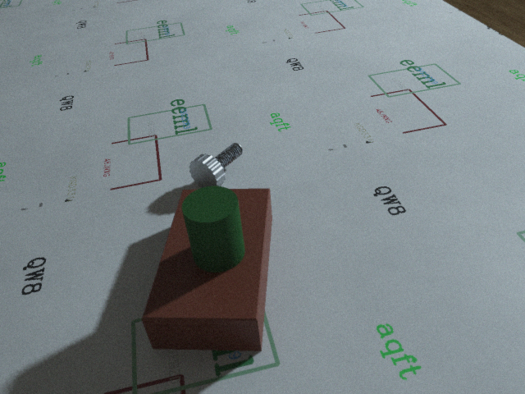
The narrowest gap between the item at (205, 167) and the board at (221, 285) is 1.7 cm.
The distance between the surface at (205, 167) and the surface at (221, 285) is 8.1 cm.
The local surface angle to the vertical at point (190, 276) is 90°.
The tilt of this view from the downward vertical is 51°.
